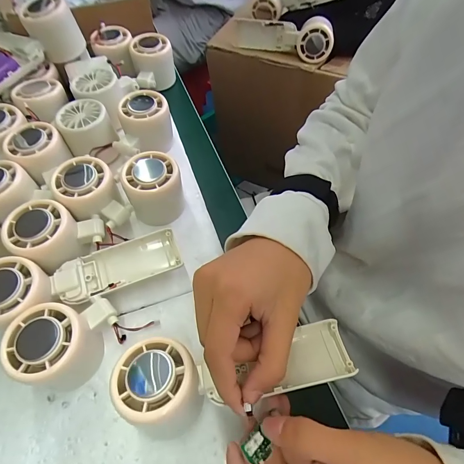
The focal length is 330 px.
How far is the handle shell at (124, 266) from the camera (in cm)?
30.2
